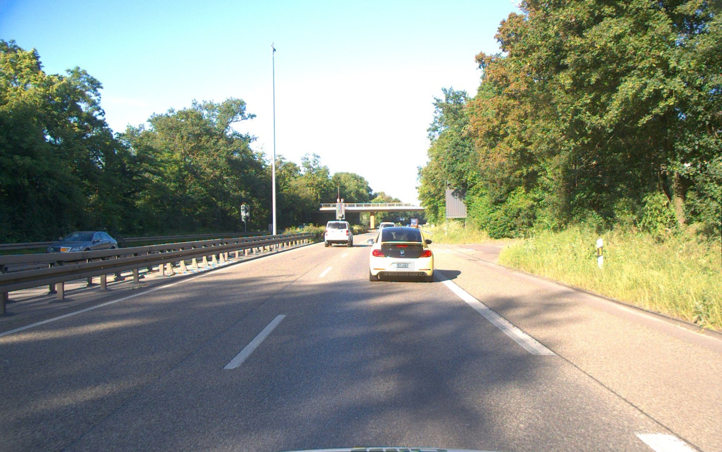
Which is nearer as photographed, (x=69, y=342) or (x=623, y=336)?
(x=69, y=342)

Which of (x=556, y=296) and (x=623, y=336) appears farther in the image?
(x=556, y=296)

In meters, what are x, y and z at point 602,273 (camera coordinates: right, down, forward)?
(5.60, 1.14, 14.39)

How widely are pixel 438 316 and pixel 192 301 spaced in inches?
203

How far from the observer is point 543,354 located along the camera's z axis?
7.51 m

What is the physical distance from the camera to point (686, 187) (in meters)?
18.2

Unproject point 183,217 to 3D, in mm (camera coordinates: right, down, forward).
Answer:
(-21848, -569, 72293)

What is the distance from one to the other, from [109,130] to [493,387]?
5872 centimetres

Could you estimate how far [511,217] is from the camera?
43832mm

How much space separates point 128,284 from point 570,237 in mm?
16947

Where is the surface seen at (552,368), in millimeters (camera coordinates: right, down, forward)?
(2061, 1548, 6746)

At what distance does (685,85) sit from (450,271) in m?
9.38

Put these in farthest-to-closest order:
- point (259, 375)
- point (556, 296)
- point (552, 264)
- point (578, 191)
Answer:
1. point (578, 191)
2. point (552, 264)
3. point (556, 296)
4. point (259, 375)

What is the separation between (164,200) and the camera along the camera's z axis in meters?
66.6

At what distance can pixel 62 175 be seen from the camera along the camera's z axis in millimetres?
41881

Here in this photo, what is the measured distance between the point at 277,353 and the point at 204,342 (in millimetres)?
1309

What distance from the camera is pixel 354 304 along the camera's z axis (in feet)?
39.8

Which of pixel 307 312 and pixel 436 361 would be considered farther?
pixel 307 312

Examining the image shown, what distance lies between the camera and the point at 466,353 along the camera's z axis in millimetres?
7484

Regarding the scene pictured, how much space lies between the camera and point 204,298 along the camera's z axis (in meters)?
12.9

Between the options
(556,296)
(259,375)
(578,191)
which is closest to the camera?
(259,375)

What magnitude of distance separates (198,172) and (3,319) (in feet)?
210

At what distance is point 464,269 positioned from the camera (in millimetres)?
21988
